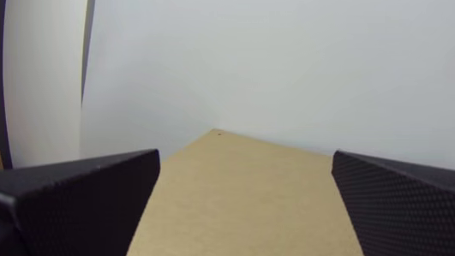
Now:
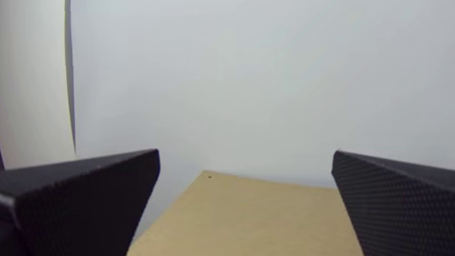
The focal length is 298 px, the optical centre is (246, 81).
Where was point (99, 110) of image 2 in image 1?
[112, 63]
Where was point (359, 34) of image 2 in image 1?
[381, 5]
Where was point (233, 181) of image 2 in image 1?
[241, 143]
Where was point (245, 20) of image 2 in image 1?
out of view
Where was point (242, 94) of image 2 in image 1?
[260, 53]
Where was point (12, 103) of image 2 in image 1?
[23, 56]
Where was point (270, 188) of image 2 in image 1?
[279, 153]
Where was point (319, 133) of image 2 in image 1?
[334, 101]
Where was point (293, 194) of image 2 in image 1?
[303, 160]
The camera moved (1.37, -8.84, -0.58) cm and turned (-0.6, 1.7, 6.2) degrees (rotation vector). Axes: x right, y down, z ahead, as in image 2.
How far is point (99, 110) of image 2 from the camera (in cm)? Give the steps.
Match in image 1: (112, 63)
Lens distortion: too large to triangulate
Estimated depth ≈ 68.2 cm
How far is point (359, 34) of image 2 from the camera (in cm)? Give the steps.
Match in image 1: (381, 5)
Lens distortion: too large to triangulate
Estimated depth ≈ 51.7 cm
